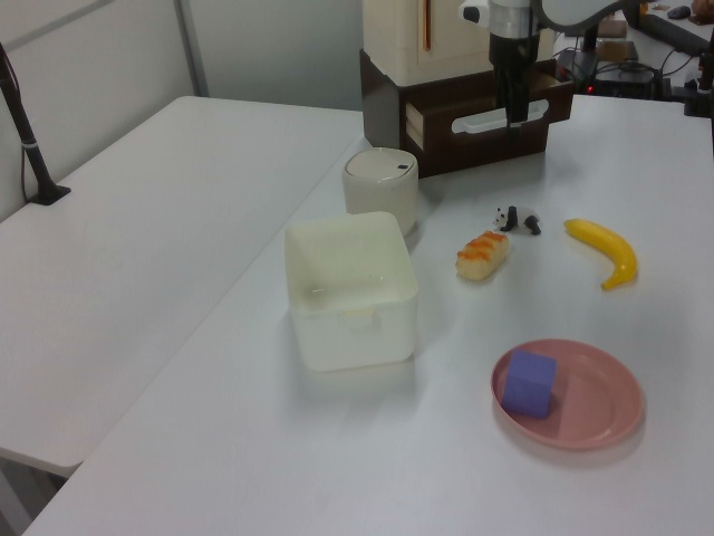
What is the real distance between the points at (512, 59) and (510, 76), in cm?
2.8
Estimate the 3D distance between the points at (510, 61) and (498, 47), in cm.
2.9
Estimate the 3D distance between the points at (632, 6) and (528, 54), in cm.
20.6
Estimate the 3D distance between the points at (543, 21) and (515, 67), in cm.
14.8
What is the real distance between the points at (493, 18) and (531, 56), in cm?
8.6
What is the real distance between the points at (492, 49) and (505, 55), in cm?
2.6
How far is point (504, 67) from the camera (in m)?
1.041
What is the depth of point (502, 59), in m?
1.034
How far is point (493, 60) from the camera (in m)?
1.049
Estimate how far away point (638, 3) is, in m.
0.831
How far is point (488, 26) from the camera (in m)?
1.018
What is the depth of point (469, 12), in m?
1.033
